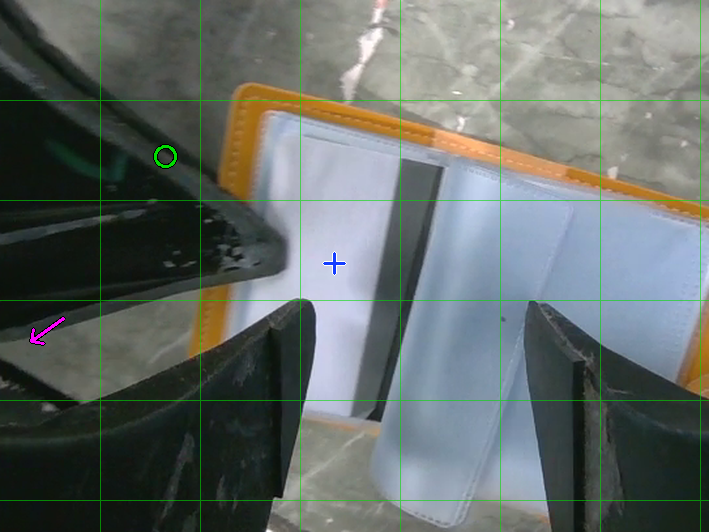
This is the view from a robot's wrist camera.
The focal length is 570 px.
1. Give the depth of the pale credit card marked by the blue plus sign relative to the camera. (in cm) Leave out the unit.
17.4
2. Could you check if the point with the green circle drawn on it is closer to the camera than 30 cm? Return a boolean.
True
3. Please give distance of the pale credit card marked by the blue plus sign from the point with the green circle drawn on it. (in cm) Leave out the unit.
5.5
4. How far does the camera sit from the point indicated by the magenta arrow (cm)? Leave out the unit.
24.9
